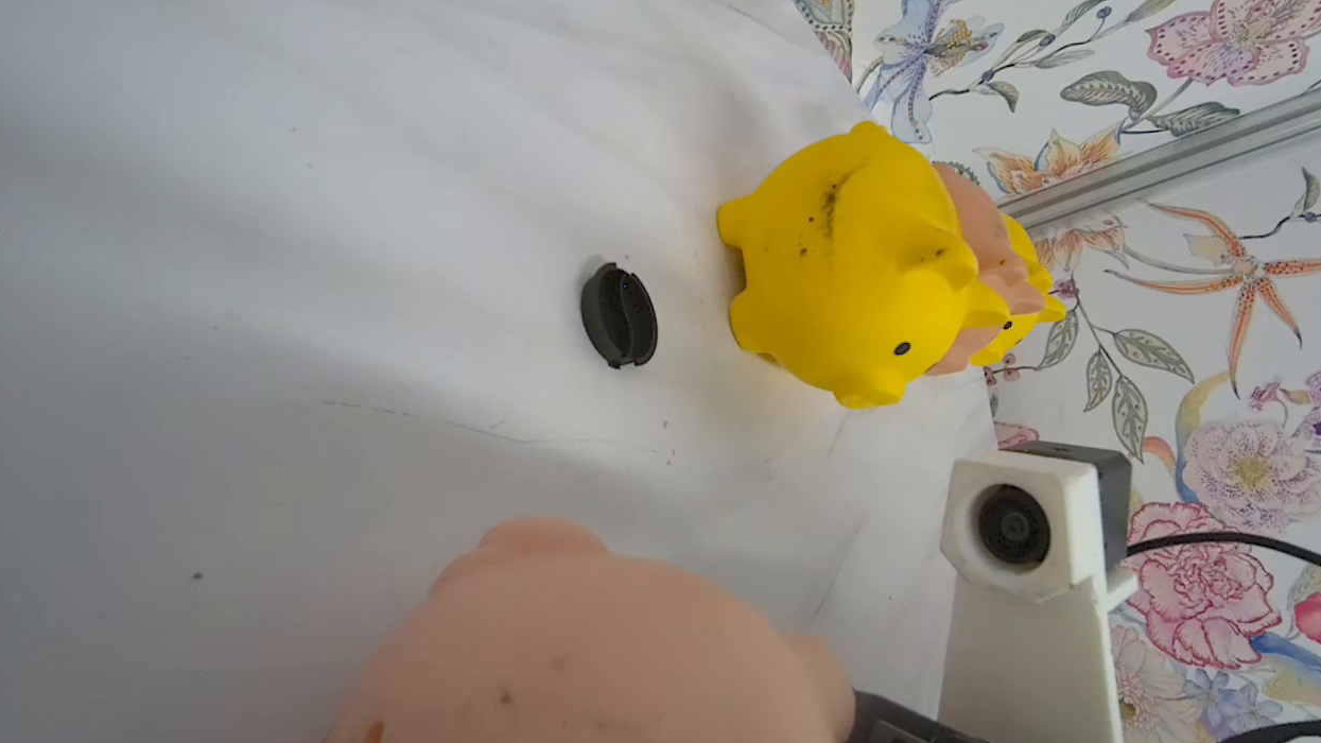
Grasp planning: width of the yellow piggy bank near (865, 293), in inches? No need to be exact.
~4 inches
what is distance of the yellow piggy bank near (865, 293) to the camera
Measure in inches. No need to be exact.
~11 inches
